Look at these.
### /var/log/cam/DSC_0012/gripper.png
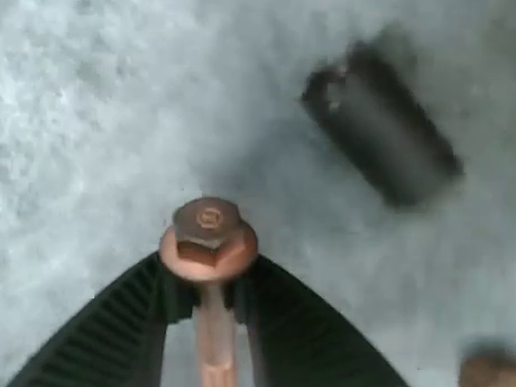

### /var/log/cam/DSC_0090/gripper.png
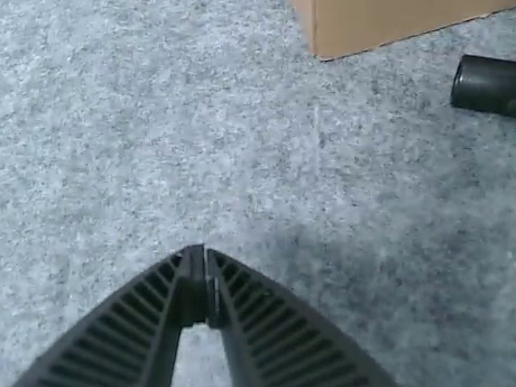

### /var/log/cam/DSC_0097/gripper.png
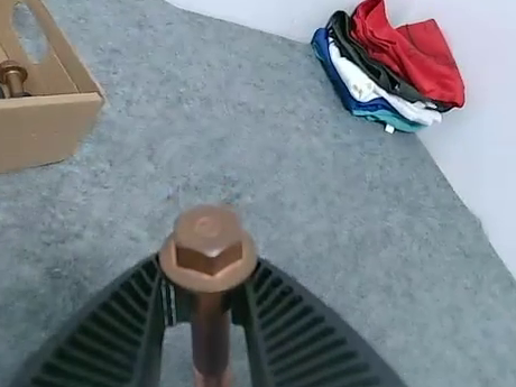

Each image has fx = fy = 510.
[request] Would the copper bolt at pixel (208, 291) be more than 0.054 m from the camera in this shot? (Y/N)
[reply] Y.
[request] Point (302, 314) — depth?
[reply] 0.101 m.
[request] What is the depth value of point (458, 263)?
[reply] 0.604 m.
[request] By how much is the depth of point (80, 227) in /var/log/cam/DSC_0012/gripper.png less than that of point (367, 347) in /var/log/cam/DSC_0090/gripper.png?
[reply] 0.025 m.
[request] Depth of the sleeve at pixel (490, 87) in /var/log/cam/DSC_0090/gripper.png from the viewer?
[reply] 0.172 m.
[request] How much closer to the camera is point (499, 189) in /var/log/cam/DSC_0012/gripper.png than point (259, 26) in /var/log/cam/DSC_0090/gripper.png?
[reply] 0.086 m.
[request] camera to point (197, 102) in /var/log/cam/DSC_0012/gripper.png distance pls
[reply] 0.115 m.
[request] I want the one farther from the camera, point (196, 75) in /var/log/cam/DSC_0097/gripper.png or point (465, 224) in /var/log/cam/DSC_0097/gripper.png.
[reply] Point (465, 224) in /var/log/cam/DSC_0097/gripper.png.
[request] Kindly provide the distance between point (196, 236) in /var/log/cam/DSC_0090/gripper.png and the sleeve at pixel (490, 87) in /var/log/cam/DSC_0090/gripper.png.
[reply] 0.112 m.
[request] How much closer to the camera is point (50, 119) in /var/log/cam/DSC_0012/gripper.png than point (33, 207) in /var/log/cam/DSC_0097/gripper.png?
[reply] 0.199 m.
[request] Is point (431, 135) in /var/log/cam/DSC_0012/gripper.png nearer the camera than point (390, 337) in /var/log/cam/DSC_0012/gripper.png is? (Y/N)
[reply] Y.
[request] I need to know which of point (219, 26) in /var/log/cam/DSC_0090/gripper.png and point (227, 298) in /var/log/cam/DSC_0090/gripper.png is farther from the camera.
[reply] Point (219, 26) in /var/log/cam/DSC_0090/gripper.png.
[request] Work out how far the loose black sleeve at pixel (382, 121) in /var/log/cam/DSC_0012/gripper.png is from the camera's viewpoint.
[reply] 0.100 m.
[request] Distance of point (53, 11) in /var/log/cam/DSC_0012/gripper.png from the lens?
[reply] 0.104 m.
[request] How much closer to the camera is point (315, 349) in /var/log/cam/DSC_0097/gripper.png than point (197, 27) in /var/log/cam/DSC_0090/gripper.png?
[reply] 0.125 m.
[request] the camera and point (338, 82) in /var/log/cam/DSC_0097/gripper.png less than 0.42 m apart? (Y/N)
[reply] N.
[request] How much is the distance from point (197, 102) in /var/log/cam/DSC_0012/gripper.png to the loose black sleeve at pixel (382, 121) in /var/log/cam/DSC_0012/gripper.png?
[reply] 0.042 m.
